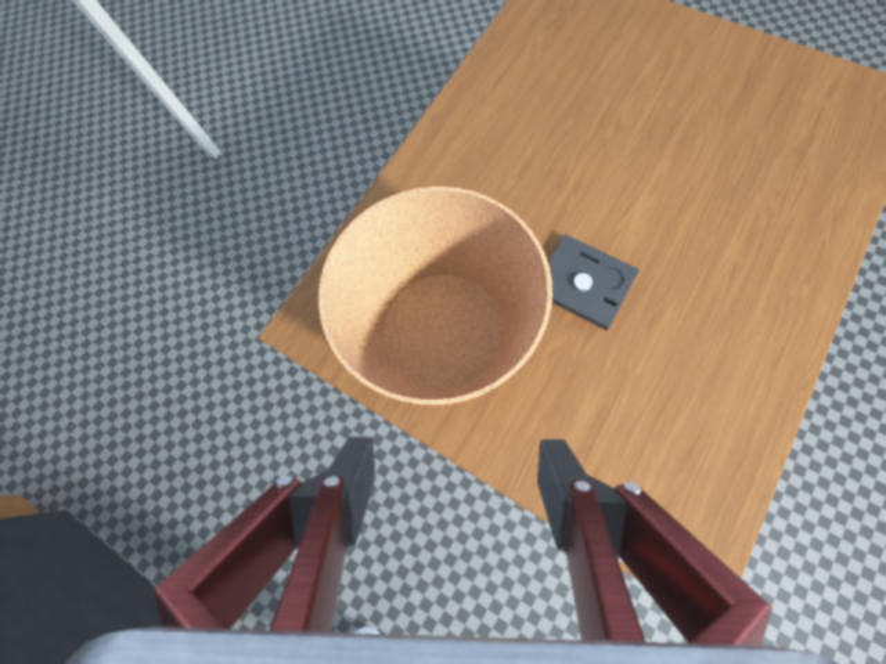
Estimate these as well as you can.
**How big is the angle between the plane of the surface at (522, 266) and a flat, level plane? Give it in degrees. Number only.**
79

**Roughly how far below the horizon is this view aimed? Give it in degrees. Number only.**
73

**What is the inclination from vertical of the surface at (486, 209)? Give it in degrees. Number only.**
7

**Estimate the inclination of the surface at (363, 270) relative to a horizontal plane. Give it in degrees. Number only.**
78

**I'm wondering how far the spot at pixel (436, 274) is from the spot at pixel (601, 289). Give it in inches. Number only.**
9

